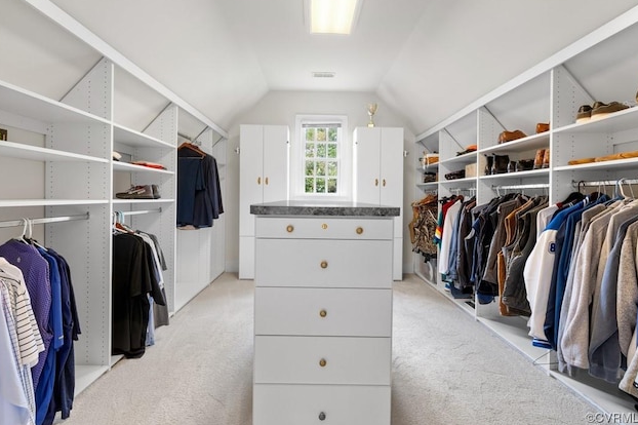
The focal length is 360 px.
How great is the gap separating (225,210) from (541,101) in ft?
13.7

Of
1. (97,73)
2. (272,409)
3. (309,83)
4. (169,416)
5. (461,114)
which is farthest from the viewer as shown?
(309,83)

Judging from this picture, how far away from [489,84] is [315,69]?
2100 mm

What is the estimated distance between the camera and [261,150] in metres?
4.90

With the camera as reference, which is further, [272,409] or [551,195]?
[551,195]

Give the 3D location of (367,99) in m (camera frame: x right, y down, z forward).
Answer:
(0.73, -1.71, 5.44)

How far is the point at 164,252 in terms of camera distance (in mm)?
3496

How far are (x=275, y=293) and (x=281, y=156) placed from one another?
350 centimetres

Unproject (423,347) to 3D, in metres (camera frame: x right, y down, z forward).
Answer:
(0.81, 1.05, 2.82)

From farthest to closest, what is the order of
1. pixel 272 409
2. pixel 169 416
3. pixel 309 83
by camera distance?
pixel 309 83 > pixel 169 416 > pixel 272 409

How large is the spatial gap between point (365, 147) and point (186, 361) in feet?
11.2

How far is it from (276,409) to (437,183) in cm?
373

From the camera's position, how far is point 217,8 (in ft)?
9.31

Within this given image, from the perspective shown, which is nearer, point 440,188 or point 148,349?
point 148,349

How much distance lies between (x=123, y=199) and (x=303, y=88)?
10.8 feet

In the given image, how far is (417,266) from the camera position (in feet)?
17.6

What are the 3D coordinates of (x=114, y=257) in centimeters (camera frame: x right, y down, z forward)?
(-145, 32, 258)

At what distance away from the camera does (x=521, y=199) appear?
2955mm

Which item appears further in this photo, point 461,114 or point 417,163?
point 417,163

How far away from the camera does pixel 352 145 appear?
5.37 meters

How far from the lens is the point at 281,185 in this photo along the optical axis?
4.92 meters

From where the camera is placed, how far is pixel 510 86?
2.89 meters

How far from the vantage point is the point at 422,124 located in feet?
16.6
